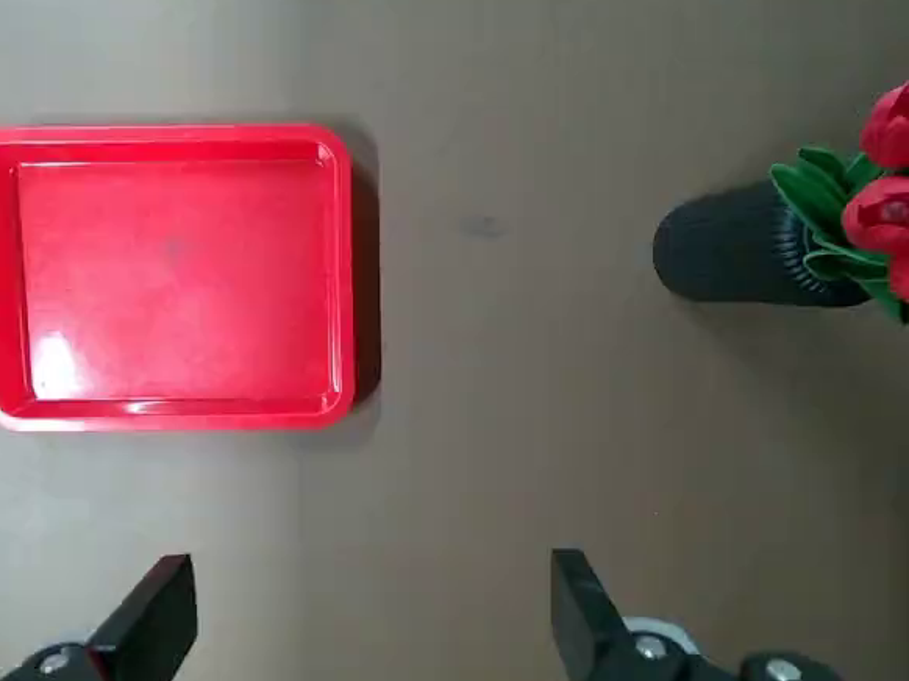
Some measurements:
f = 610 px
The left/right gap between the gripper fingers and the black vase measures 9.4 inches to the right.
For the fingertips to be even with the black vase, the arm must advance 11.7 inches.
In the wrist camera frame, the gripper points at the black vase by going up.
